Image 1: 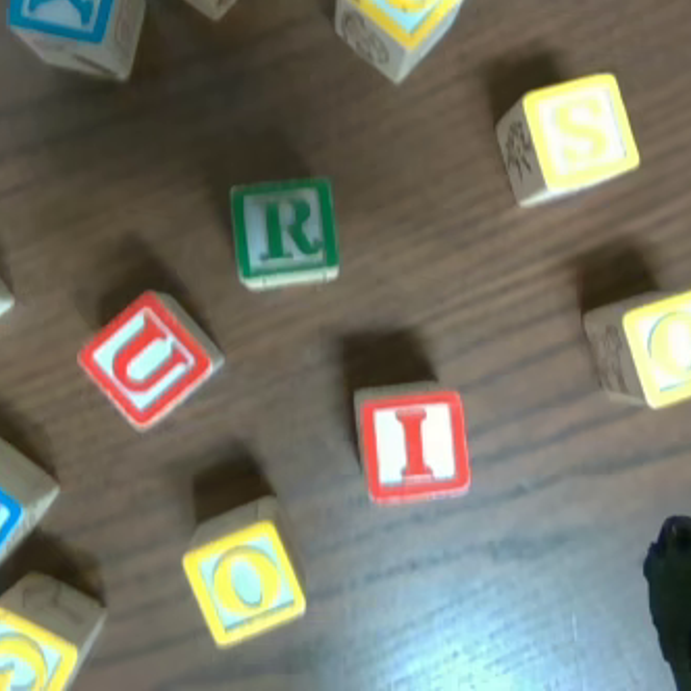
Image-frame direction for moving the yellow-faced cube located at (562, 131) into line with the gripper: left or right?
left
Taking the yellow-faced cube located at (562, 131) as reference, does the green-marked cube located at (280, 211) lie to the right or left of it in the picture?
left
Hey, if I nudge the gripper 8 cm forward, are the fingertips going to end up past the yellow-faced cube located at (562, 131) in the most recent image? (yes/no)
No
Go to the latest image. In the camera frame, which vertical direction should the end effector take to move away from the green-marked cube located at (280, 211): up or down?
down
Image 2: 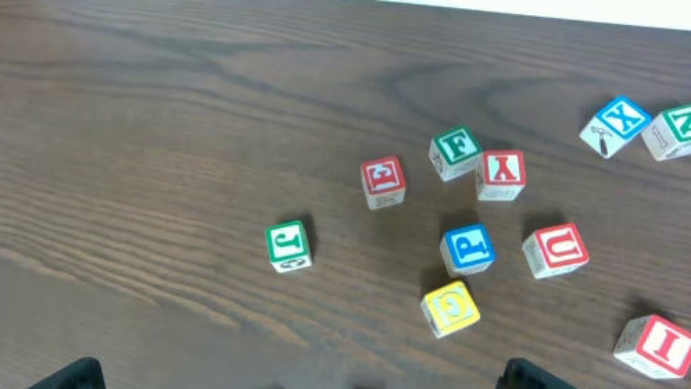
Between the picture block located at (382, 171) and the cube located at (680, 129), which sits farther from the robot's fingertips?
cube
